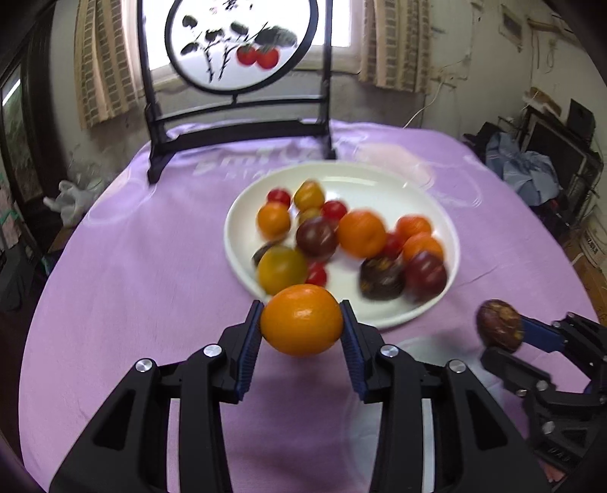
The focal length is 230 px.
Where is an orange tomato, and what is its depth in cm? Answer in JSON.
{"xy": [361, 231], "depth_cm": 18.8}
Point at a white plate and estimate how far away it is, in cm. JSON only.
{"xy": [365, 187], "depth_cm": 31.6}
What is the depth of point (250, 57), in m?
0.29
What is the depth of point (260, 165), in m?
0.37
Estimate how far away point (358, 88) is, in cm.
86.1
